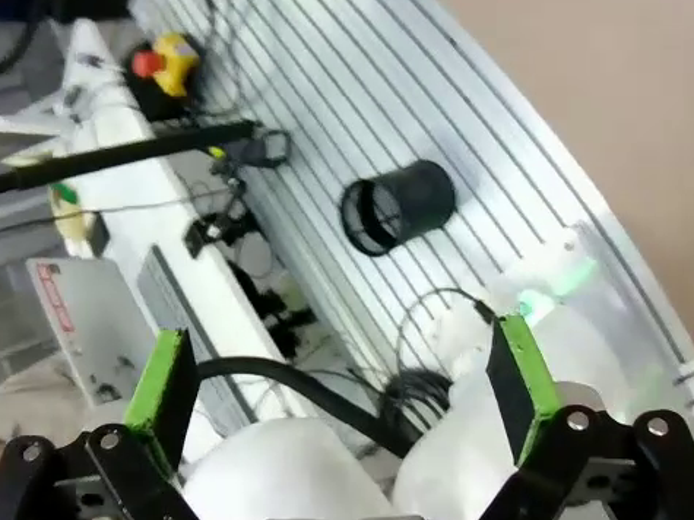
Operator: 20 centimetres of clearance, enough for the black cylinder?
Robot: Yes
Operator: Please tell me how long the black cylinder is. Give it in cm. Answer in a sentence.
Robot: The span of the black cylinder along its longest direction is 12.6 centimetres.
Operator: For this image, determine the depth of the slotted metal plate. Give it in cm. Answer in a sentence.
Robot: The distance from the camera to the slotted metal plate is 55.0 centimetres.
